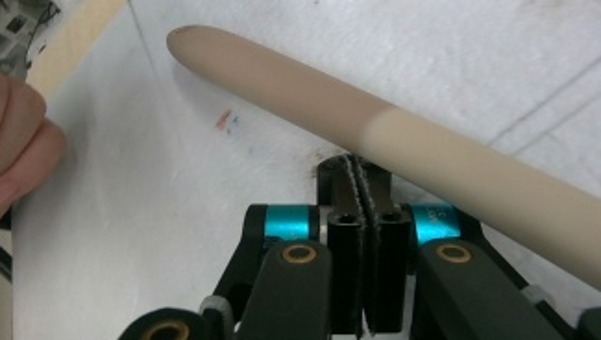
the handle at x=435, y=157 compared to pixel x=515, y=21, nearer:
The handle at x=435, y=157.
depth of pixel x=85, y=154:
20.2 cm.
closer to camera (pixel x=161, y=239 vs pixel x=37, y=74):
Pixel x=161, y=239.
